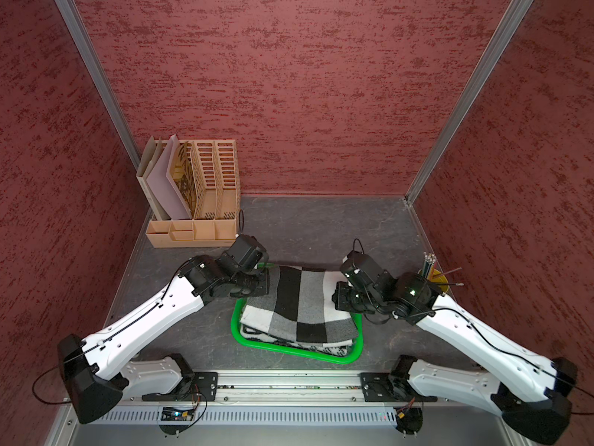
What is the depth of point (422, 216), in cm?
119.8
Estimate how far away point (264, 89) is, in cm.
88.9
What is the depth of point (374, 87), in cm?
88.7
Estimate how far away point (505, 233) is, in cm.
77.4
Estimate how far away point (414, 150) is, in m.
1.087
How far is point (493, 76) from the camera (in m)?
0.823
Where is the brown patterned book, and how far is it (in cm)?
(182, 170), 102.6 cm
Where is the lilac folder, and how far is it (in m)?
(168, 199), 0.970 m
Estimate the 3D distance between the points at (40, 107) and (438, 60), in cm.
110.8
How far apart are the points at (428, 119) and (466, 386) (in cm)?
85.1
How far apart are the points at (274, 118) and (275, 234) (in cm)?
44.3
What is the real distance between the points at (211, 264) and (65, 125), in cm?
60.5
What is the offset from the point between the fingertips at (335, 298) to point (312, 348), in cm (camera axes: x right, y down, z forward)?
-6.1, 14.6, 2.1
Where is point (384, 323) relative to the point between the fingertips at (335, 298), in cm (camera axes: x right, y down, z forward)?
7.1, 1.2, -14.8
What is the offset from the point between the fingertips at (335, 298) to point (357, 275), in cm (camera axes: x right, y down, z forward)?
-0.3, -10.2, -19.0
